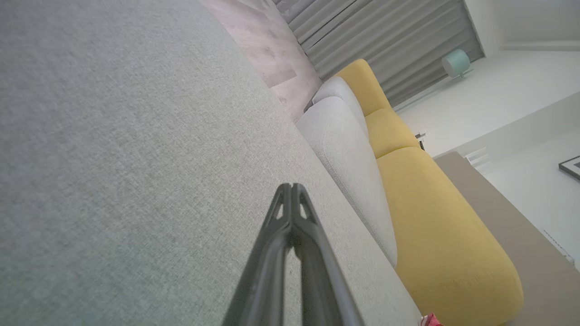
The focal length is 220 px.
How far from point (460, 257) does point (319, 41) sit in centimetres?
325.4

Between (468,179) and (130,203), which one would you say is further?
(468,179)

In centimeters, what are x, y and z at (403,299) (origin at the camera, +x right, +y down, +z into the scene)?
(23.6, 26.6, 45.5)

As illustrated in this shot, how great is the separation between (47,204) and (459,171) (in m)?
1.896

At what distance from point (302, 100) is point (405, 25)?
7.042ft

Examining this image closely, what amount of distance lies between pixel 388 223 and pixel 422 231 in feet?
0.658

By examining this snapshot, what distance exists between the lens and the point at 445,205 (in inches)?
37.64

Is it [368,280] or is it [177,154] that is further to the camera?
[368,280]

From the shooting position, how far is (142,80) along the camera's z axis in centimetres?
16.6

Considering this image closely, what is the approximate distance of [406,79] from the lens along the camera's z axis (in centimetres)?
314.6

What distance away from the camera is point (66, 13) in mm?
139

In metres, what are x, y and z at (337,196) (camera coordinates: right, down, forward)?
(0.088, 0.045, 0.413)

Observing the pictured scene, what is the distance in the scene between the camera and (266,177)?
24.4 centimetres

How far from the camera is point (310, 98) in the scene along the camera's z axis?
7.326 feet

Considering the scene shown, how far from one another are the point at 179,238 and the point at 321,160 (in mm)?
523

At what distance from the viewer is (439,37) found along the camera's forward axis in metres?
2.841

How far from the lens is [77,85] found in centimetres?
12.6

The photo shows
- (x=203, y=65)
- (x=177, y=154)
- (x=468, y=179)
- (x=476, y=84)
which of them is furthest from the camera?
(x=476, y=84)

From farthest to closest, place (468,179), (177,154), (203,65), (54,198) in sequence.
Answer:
(468,179) > (203,65) > (177,154) > (54,198)

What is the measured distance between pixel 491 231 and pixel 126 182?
1446mm

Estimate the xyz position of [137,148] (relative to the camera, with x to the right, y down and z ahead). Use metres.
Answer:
(-0.098, -0.016, 0.140)

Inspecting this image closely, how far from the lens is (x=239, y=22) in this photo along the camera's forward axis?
1.519m

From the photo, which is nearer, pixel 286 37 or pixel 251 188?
pixel 251 188
